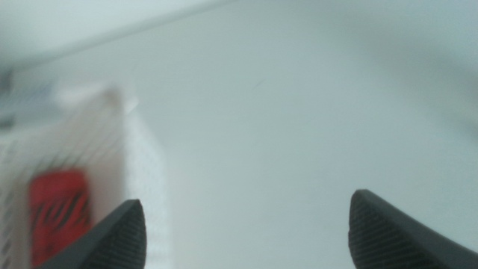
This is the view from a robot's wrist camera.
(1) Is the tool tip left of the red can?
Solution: Nope.
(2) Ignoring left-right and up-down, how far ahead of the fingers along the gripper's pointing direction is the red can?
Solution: 7.5 inches.
